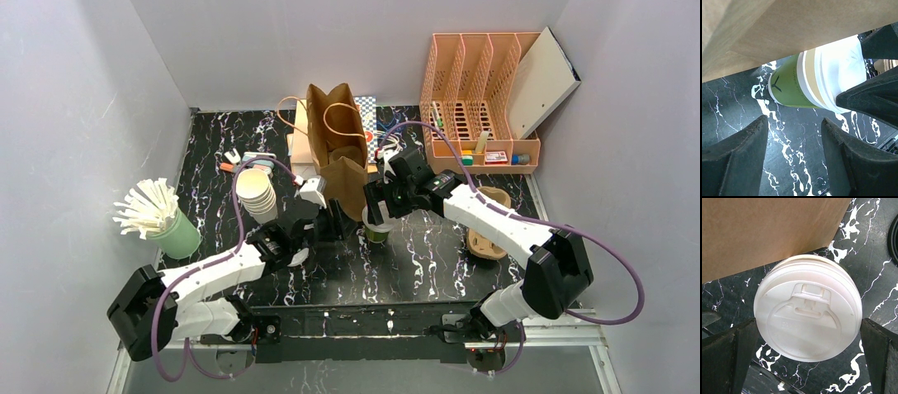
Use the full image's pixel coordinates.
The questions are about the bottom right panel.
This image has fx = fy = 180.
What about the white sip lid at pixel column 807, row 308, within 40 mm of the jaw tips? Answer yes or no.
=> yes
